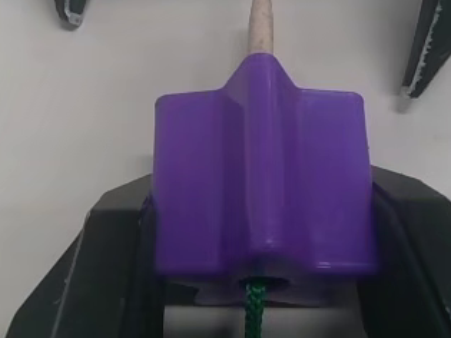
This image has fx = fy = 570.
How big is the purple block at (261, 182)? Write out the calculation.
True span ≈ 3.2 cm
Opposite edges: (256, 55), (266, 275)
Span in pixels = √((266 - 256)² + (275 - 55)²) = 220 px
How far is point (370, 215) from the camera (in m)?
0.078
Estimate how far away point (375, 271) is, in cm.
7.5
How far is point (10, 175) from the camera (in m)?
0.106
